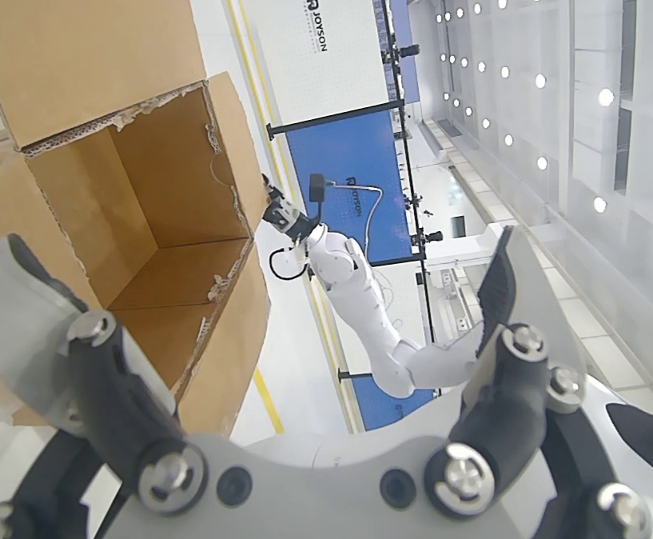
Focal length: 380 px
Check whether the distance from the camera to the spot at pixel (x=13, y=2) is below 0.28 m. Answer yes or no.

Yes

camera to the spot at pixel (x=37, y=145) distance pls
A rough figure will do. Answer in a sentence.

From where the picture was taken, the spot at pixel (x=37, y=145) is about 0.20 m away.

